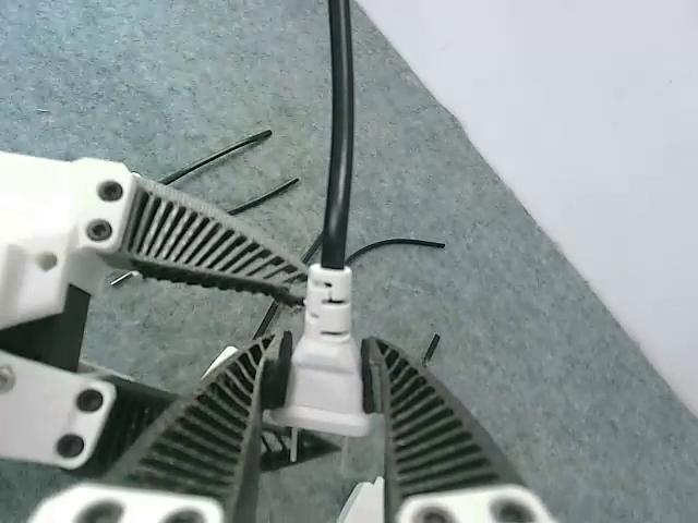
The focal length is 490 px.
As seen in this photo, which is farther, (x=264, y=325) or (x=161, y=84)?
(x=161, y=84)

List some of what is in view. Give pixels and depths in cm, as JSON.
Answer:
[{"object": "white two-prong plug", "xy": [324, 376], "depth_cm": 11.0}]

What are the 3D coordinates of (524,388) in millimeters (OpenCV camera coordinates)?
(139, 108, 420)

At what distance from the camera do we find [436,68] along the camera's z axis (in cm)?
57.7

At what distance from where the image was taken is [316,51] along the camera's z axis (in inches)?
21.88

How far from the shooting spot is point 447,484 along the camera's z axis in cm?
7.8

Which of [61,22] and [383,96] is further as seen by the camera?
[383,96]

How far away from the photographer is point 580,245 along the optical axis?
51.1 centimetres

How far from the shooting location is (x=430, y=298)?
435 mm

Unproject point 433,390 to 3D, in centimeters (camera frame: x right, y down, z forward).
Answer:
(1.5, 2.7, 10.3)

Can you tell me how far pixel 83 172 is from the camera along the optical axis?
0.408 ft

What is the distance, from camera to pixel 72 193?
12.3 cm

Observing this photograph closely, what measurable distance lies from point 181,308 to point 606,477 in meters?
0.36

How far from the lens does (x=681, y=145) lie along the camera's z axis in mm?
410

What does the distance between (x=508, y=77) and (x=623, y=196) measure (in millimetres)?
166

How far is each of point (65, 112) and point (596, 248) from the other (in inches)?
19.72

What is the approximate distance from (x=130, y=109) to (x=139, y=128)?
2.2 centimetres

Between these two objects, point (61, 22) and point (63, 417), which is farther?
point (61, 22)
